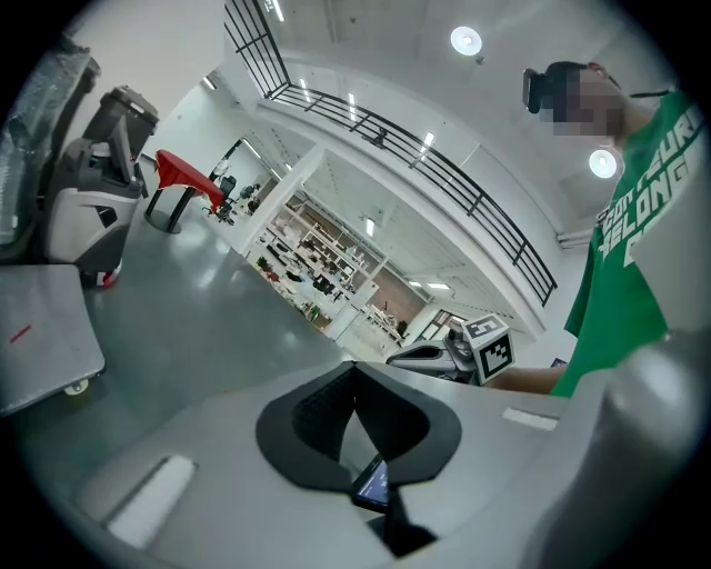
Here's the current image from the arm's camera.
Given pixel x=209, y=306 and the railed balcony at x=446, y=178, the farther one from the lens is the railed balcony at x=446, y=178.
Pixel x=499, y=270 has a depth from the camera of 7.4ft.
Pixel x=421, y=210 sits 7.5ft from the camera.
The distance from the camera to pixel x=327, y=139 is 7.7ft.
